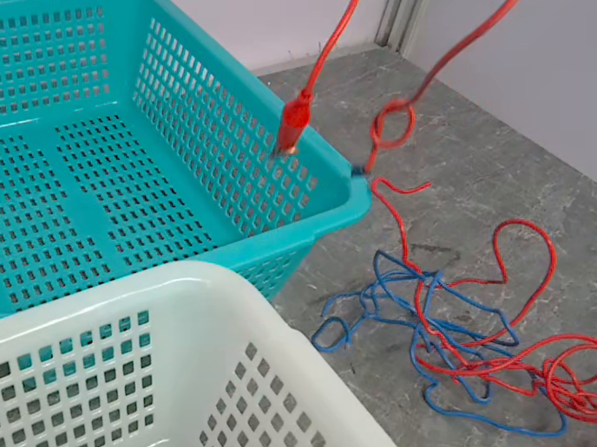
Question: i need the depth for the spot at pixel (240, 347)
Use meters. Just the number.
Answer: 0.290

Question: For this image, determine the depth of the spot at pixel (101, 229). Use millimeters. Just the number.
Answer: 451

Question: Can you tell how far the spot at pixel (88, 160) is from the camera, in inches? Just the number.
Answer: 20.1

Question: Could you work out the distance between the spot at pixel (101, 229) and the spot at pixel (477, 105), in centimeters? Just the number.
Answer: 46.7

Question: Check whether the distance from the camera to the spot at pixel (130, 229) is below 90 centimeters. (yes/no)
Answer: Yes

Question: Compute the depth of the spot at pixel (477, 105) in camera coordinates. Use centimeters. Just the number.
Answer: 74.0

